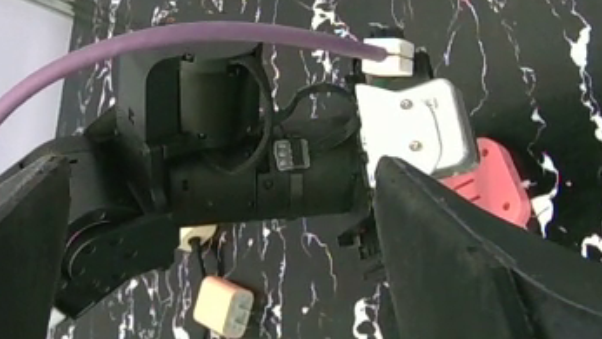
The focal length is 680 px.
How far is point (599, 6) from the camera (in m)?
0.451
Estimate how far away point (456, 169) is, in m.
0.302
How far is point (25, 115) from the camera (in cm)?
101.1
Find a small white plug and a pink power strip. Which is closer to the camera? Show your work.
Small white plug: at (223, 308), depth ≈ 58.8 cm
Pink power strip: at (493, 186), depth ≈ 45.2 cm
Compare the depths: 45.2 < 58.8
Closer: pink power strip
